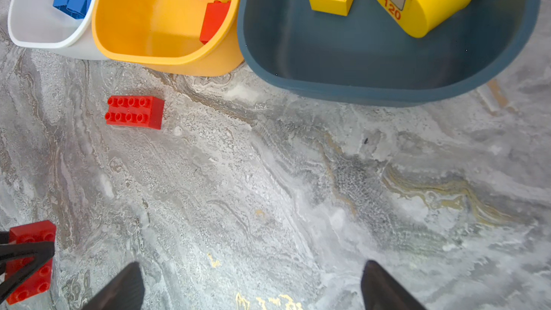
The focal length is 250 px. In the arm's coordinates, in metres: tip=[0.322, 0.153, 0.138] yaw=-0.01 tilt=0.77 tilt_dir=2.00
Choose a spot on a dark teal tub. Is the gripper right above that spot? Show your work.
Dark teal tub: at (351, 59)
Going straight down, the gripper lands at: (305, 228)
Offset right in the picture ≈ 0.046 m
Offset up in the picture ≈ 0.128 m
Picture right, in the arm's axes = (cos(yaw), sin(yaw)) = (cos(-0.01), sin(-0.01)) = (1.000, -0.010)
Picture up, in the arm's axes = (-sin(yaw), cos(yaw)) = (0.010, 1.000)
Move = offset right × picture right + offset up × picture up = 0.046 × (1.000, -0.010) + 0.128 × (0.010, 1.000) = (0.047, 0.128) m
New position = tip + move = (0.322, 0.153) + (0.047, 0.128) = (0.369, 0.281) m
Length of the move = √(0.047² + 0.128²) = 0.136 m
Lined up (within 0.02 m)? 0.136 ≥ 0.02, so no
